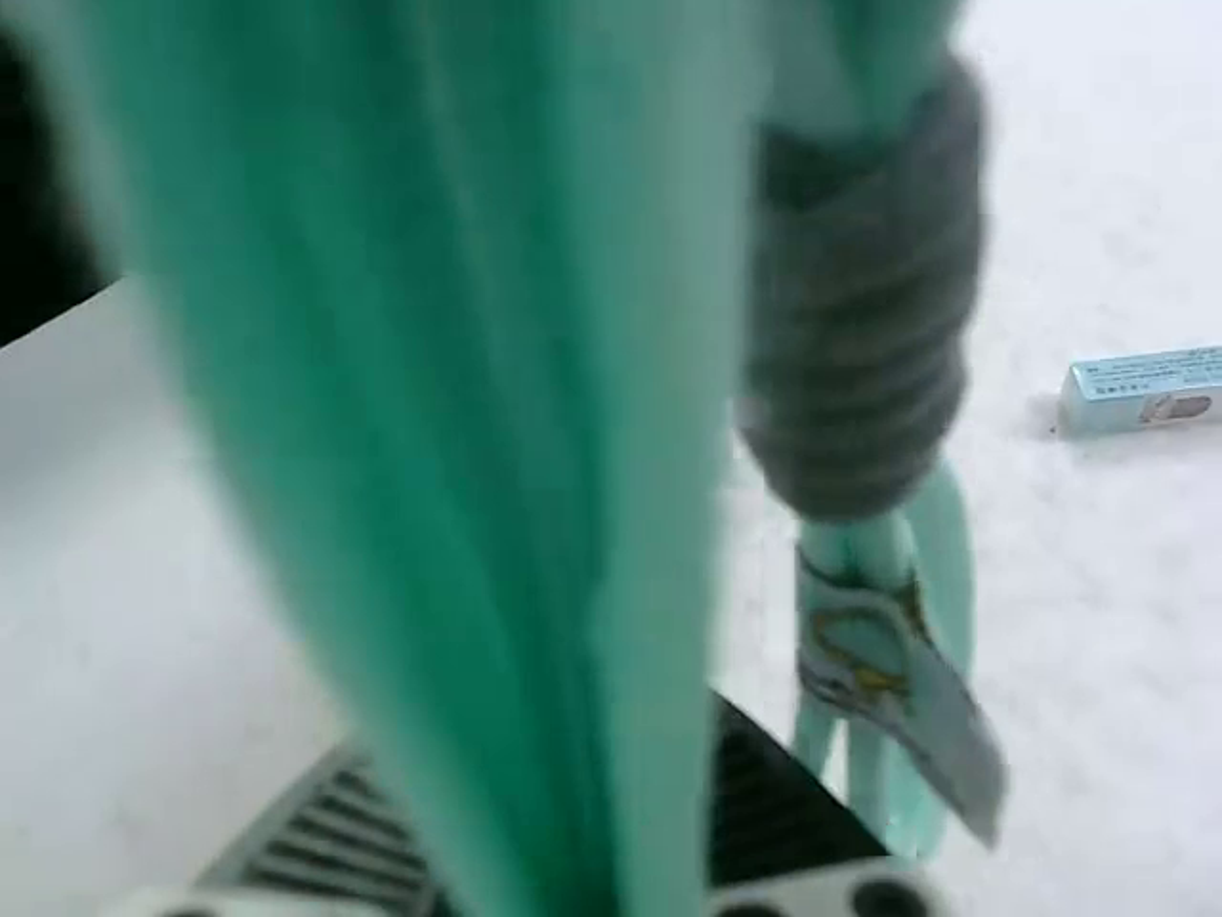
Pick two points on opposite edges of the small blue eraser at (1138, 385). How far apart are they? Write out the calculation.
Actual size ≈ 2.1 cm
Edges: (1135, 356), (1143, 428)
Size in pixels = √((1143 − 1135)² + (428 − 356)²) = 72 px
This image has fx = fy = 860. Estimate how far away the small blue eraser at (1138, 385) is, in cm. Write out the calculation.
Depth = focal length × actual size / size in pixels = 860 × 2.1 / 72 = 25.1 cm
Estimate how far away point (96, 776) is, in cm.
25.8
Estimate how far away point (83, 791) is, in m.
0.256
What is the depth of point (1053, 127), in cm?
33.7
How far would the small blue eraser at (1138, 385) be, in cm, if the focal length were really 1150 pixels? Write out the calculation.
Depth = focal length × actual size / size in pixels = 1150 × 2.1 / 72 = 33.5 cm
